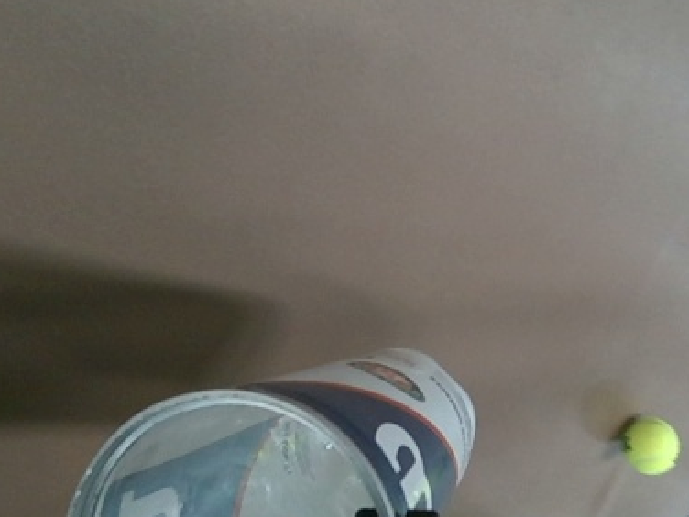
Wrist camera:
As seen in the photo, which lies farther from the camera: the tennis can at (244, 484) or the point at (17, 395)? The point at (17, 395).
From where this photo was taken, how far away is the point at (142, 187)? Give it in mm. 306 mm.
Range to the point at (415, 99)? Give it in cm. 37.4 cm.
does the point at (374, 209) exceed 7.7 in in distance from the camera Yes.
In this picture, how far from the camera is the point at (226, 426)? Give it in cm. 21.4 cm.
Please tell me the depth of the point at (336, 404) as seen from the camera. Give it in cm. 17.5 cm.
